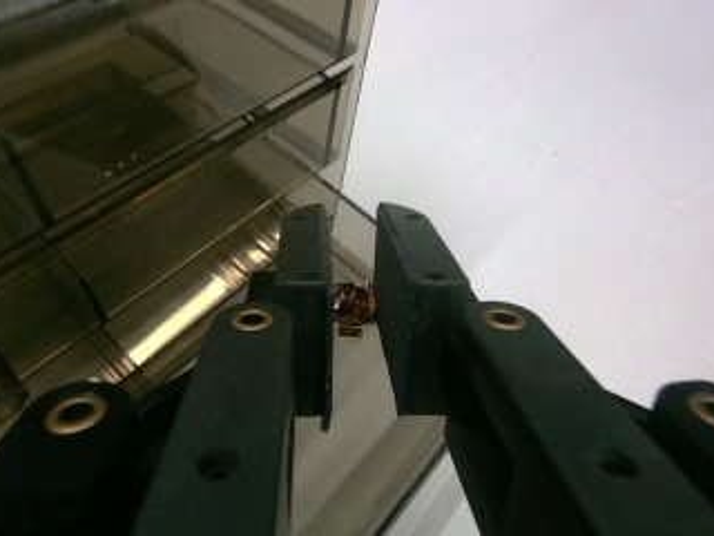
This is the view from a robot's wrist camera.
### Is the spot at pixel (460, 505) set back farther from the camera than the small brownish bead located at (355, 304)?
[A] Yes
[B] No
[A]

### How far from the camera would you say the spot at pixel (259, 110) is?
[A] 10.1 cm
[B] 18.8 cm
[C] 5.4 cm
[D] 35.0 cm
[A]

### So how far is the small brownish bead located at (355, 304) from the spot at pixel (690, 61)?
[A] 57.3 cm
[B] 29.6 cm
[B]

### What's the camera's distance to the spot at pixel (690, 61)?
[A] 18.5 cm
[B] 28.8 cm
[B]

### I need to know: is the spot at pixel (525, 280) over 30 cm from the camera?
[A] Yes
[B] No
[B]

